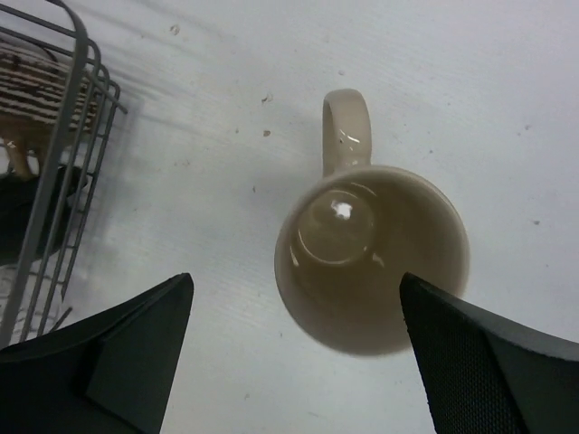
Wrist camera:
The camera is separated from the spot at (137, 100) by 28.1 cm.
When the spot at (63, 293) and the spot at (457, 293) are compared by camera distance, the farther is the spot at (63, 293).
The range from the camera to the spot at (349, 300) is 22.9 cm.
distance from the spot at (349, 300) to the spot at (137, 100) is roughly 22.4 cm
